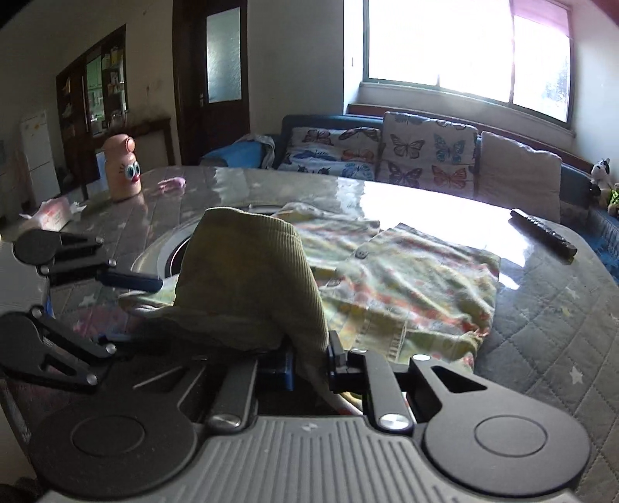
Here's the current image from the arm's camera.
Q: The surface at [99, 123] and the surface at [404, 88]: which is further from the camera?
A: surface at [99, 123]
Q: In the actual world, the surface at [270, 120] is how far from the surface at [404, 88] (m)? Number only.
A: 1.226
Q: Of the surface at [442, 315] and the surface at [456, 350], which is a longer way from the camera?
A: surface at [442, 315]
Q: Where along the depth axis is the surface at [220, 319], counting from the camera (m)? Number only.
A: 0.155
Q: Say the depth of the surface at [311, 192]. Use m. Number only.
A: 0.541
Q: From where this photo was taken, how far away is the surface at [270, 120] (m)? Number only.
A: 2.063
Q: How far are the surface at [311, 192] and the surface at [99, 123] from each other (m)? Number only.
A: 5.039
